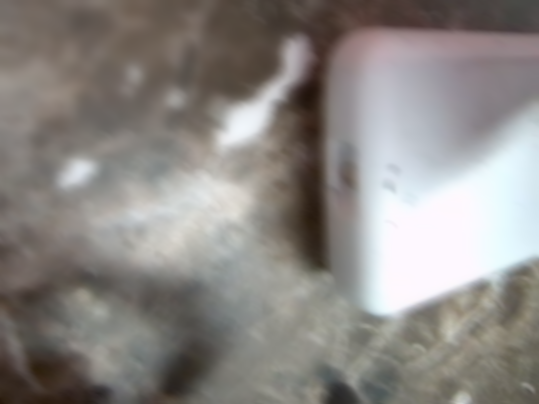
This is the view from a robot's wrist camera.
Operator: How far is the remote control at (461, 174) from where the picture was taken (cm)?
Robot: 12.4 cm
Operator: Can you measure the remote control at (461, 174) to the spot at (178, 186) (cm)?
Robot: 6.2 cm
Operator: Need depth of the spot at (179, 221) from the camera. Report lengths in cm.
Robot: 10.7 cm
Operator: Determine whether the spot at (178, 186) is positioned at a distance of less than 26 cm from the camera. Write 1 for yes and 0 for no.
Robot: 1
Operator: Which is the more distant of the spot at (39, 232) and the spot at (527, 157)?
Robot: the spot at (527, 157)
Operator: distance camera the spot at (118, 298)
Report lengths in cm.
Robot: 10.2 cm
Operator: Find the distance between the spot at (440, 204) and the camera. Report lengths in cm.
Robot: 12.1 cm
